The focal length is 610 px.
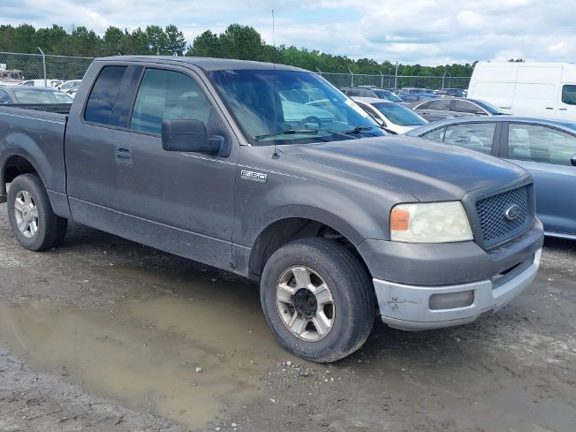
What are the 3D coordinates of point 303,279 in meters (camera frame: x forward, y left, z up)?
(4.05, -0.10, -0.42)

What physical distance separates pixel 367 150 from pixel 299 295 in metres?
1.13

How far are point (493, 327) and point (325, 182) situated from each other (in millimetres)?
2004

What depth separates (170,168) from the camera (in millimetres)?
4728

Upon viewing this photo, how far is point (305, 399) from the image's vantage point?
3677 mm

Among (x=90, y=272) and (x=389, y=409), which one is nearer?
(x=389, y=409)

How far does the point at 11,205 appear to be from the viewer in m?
6.47

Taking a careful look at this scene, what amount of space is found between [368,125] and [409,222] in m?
1.77

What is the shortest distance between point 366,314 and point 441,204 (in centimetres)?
82

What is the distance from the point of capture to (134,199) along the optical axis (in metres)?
5.04

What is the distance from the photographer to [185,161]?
182 inches

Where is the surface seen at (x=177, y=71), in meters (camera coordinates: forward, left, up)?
(4.92, 0.90, 1.17)

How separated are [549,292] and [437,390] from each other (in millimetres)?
2387

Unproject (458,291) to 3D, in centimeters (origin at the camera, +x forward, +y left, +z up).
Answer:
(370, -103, -45)

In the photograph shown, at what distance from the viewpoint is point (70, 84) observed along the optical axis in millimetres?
24385

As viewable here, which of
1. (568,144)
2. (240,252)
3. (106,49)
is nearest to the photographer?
(240,252)

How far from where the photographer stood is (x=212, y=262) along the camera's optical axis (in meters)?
4.63

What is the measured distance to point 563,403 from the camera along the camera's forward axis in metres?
3.73

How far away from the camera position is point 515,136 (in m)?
7.36

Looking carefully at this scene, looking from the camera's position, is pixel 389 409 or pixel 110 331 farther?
pixel 110 331

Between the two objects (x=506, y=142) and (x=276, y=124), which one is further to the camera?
(x=506, y=142)

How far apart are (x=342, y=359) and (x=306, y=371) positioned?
283 mm

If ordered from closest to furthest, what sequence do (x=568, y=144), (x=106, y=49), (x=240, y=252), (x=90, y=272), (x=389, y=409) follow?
(x=389, y=409) < (x=240, y=252) < (x=90, y=272) < (x=568, y=144) < (x=106, y=49)
